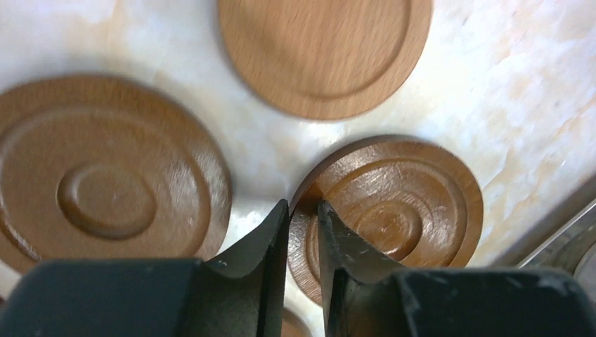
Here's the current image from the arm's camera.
### Let me know the depth of point 318,150.
1. 15.0 centimeters
2. 26.3 centimeters
1

### Give me the range from the camera to point 119,159.
1. 13.0 centimeters
2. 21.6 centimeters
3. 4.8 centimeters
4. 7.9 centimeters
1

### For this image, is the camera closer to point 579,99 or not, when compared with point 117,153?
1. No
2. Yes
1

### Estimate the camera's range to point 282,72.
1. 4.0 centimeters
2. 13.0 centimeters
3. 7.2 centimeters
2

### What depth would a depth sensor at the camera report for point 315,228?
1. 15.7 centimeters
2. 31.8 centimeters
3. 7.7 centimeters
4. 3.8 centimeters
1

### Please tell me the depth of point 535,180 as seen from the camera.
1. 17.6 centimeters
2. 12.1 centimeters
1

